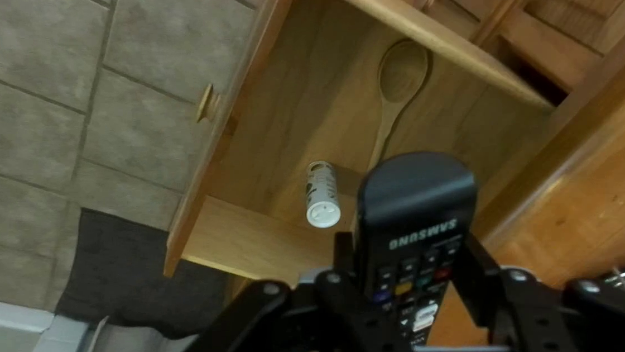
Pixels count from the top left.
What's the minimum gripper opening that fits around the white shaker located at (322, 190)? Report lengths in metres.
About 0.04 m.
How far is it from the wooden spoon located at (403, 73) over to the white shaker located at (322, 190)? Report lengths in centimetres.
Just about 17 cm.
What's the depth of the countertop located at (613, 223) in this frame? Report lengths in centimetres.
Estimated at 31 cm.
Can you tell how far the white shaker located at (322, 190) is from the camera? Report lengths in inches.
20 in, roughly.
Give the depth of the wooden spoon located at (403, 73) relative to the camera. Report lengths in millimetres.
Somewhere near 481 mm.
